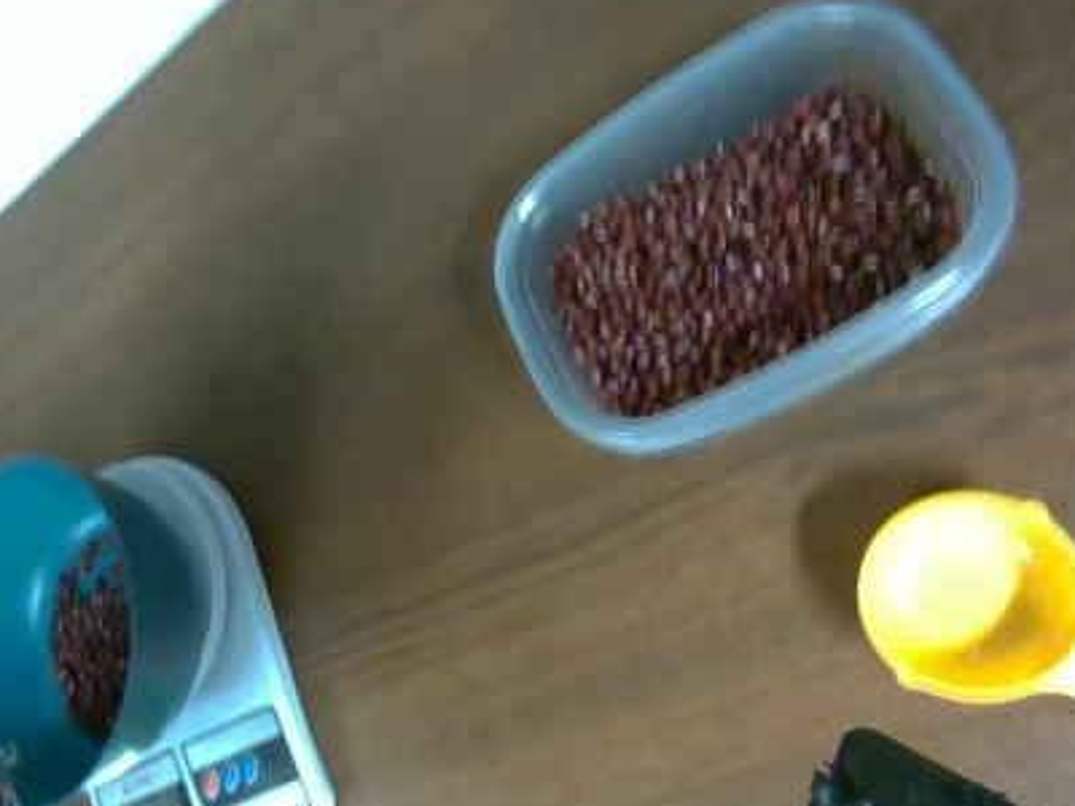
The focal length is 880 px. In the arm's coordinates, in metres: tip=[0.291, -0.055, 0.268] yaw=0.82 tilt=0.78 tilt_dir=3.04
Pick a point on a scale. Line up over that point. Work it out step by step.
Scale: pixel (205, 796)
Where the gripper would land: (796, 641)
Offset right in the image ≈ -0.285 m
Offset up in the image ≈ -0.087 m
Image right, in the arm's axes = (cos(yaw), sin(yaw)) = (cos(0.82), sin(0.82)) = (0.682, 0.731)
Image up, in the arm's axes = (-sin(yaw), cos(yaw)) = (-0.731, 0.682)
Move = offset right * image right + offset up * image up = -0.285 * (0.682, 0.731) + (-0.087) * (-0.731, 0.682) = (-0.131, -0.268) m
Target = tip + move = (0.291, -0.055) + (-0.131, -0.268) = (0.160, -0.323) m
Distance to move = sqrt((-0.131)^2 + (-0.268)^2) = 0.298 m
Lined up to begin with (within 0.02 m)? 0.298 >= 0.02, so no
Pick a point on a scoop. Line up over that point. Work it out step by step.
Scoop: pixel (976, 578)
Where the gripper would land: (796, 641)
Offset right in the image ≈ 0.060 m
Offset up in the image ≈ 0.023 m
Image right, in the arm's axes = (cos(yaw), sin(yaw)) = (cos(0.82), sin(0.82)) = (0.682, 0.731)
Image up, in the arm's axes = (-sin(yaw), cos(yaw)) = (-0.731, 0.682)
Move = offset right * image right + offset up * image up = 0.060 * (0.682, 0.731) + 0.023 * (-0.731, 0.682) = (0.024, 0.060) m
Target = tip + move = (0.291, -0.055) + (0.024, 0.060) = (0.315, 0.005) m
Distance to move = sqrt(0.024^2 + 0.060^2) = 0.065 m
Lined up to begin with (within 0.02 m)? 0.065 >= 0.02, so no
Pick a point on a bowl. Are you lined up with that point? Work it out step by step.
Bowl: pixel (839, 41)
Where the gripper would land: (796, 641)
Offset right in the image ≈ 0.036 m
Offset up in the image ≈ 0.198 m
Image right, in the arm's axes = (cos(yaw), sin(yaw)) = (cos(0.82), sin(0.82)) = (0.682, 0.731)
Image up, in the arm's axes = (-sin(yaw), cos(yaw)) = (-0.731, 0.682)
Move = offset right * image right + offset up * image up = 0.036 * (0.682, 0.731) + 0.198 * (-0.731, 0.682) = (-0.120, 0.161) m
Target = tip + move = (0.291, -0.055) + (-0.120, 0.161) = (0.171, 0.106) m
Distance to move = sqrt((-0.120)^2 + 0.161^2) = 0.201 m
Lined up (within 0.02 m)? 0.201 >= 0.02, so no
